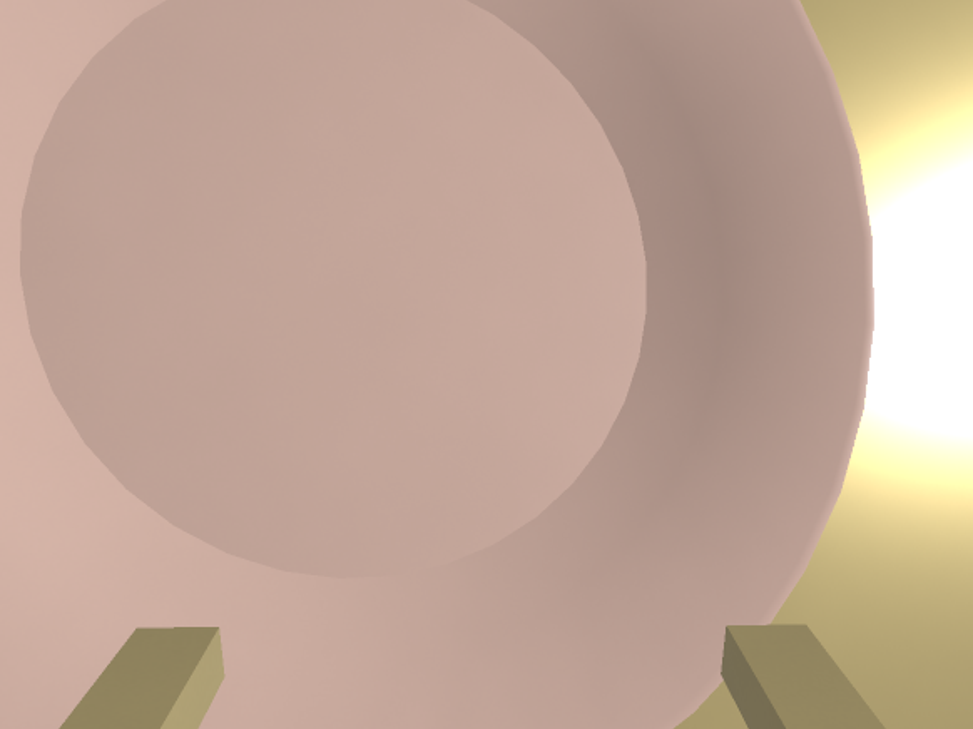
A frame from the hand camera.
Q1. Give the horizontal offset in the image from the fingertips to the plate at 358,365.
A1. Best guess: 2.6 cm left.

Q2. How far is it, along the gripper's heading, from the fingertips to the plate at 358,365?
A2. Something like 6.3 cm.

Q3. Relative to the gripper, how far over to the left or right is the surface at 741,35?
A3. Close to 6.7 cm right.

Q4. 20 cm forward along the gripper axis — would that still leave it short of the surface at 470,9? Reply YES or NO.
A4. NO

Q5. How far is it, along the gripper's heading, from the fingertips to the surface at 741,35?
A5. 10.0 cm.

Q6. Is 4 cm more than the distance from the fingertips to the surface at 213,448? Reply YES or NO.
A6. NO

